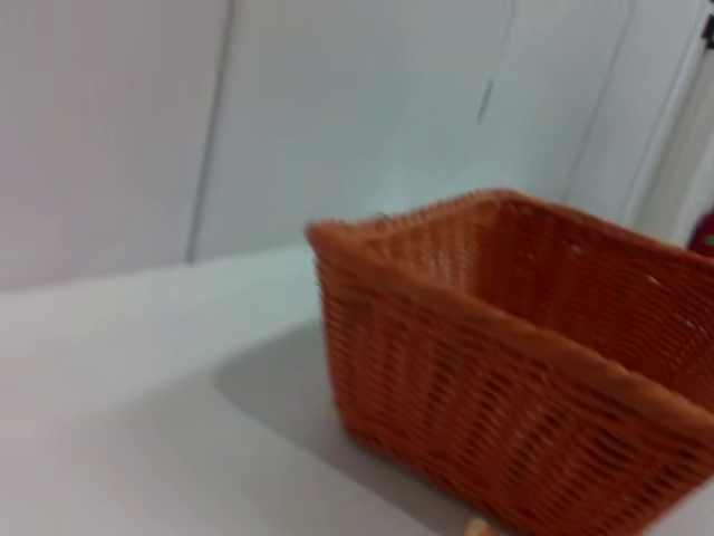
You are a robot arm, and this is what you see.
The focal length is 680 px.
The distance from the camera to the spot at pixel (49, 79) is 34 cm.
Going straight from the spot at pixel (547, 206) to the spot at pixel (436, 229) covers 11 cm.
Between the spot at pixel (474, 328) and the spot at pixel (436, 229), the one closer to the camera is the spot at pixel (474, 328).
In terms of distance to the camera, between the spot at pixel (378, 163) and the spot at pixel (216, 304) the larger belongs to the spot at pixel (378, 163).
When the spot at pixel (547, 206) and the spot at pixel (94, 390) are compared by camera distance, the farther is the spot at pixel (547, 206).
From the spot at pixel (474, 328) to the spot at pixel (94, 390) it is 18 cm.
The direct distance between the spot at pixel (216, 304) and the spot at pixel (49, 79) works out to 16 cm.
